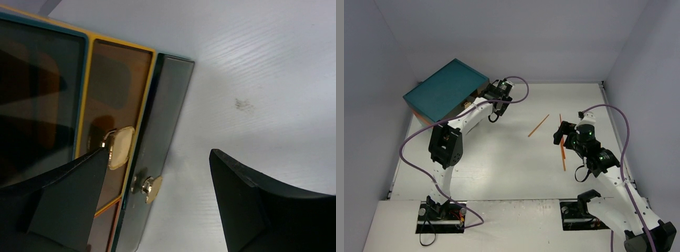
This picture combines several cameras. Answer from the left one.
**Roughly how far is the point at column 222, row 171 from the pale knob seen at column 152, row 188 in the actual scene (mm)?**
The straight-line distance between the point at column 222, row 171 and the pale knob seen at column 152, row 188 is 153mm.

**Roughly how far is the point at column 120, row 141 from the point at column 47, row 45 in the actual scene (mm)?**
The straight-line distance between the point at column 120, row 141 and the point at column 47, row 45 is 84mm.

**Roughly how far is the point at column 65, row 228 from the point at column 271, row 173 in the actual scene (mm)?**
The straight-line distance between the point at column 65, row 228 and the point at column 271, row 173 is 214mm.

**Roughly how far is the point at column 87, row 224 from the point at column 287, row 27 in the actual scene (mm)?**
The straight-line distance between the point at column 87, row 224 and the point at column 287, row 27 is 235mm.

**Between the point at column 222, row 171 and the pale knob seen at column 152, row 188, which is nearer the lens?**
Between the point at column 222, row 171 and the pale knob seen at column 152, row 188, the nearer to the camera turns out to be the point at column 222, row 171.

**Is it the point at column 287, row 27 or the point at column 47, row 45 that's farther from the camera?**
Comparing the point at column 47, row 45 and the point at column 287, row 27, the more distant object is the point at column 287, row 27.

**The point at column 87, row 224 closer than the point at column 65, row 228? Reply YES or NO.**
NO

